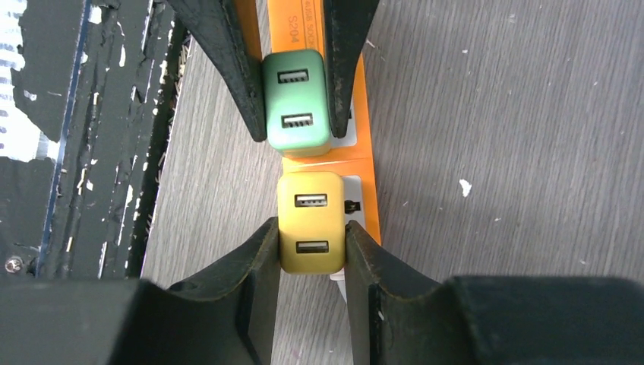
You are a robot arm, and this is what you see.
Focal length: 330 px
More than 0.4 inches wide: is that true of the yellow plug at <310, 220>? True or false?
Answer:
True.
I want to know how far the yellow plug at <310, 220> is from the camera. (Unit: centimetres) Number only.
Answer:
12.4
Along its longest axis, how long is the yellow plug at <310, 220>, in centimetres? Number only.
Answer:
3.9
